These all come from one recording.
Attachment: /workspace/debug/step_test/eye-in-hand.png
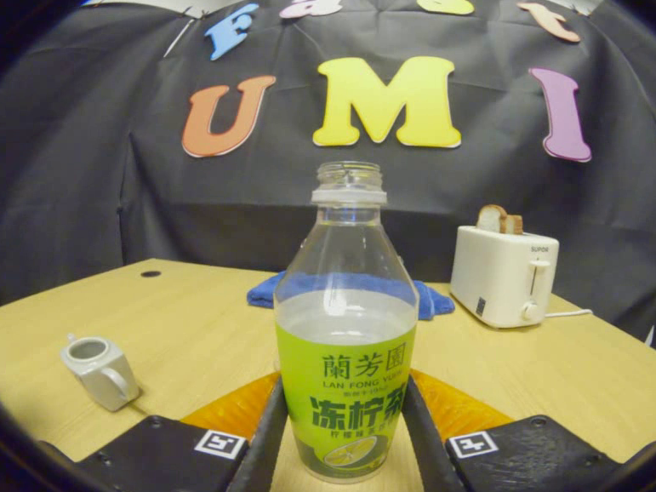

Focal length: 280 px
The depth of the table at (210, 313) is 396 mm.
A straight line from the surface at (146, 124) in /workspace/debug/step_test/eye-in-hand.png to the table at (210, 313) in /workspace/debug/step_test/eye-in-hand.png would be 990 mm long.
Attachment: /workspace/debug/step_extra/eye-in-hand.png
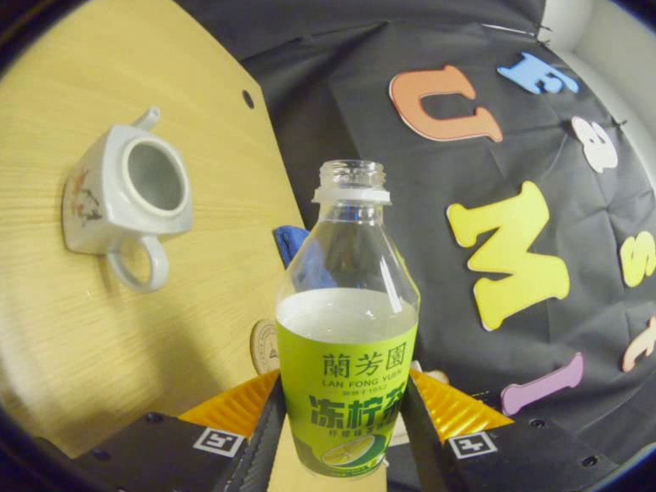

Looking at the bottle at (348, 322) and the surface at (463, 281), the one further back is the surface at (463, 281).
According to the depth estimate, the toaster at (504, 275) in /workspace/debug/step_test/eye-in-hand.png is 347 mm from the camera.
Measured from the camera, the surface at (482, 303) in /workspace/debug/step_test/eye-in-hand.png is 389 mm away.
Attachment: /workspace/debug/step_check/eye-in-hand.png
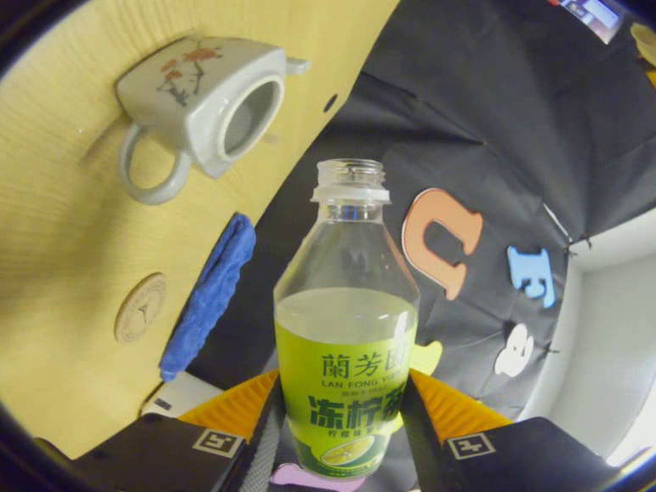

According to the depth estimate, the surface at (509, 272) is 878 mm from the camera.
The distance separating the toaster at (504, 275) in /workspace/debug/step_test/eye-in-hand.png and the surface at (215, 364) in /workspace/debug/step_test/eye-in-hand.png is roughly 413 mm.
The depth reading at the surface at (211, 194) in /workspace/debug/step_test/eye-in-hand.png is 747 mm.
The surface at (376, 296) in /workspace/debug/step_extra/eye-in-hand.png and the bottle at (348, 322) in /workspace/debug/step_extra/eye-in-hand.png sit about 14 mm from each other.
